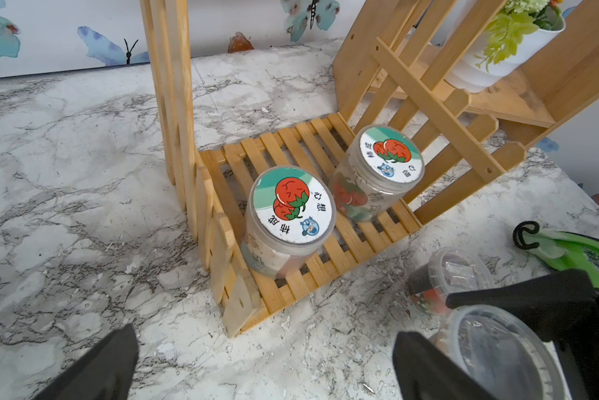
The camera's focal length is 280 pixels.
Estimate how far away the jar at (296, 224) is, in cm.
24.8
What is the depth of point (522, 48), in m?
0.38
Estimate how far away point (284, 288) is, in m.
0.31
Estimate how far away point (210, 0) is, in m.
0.46
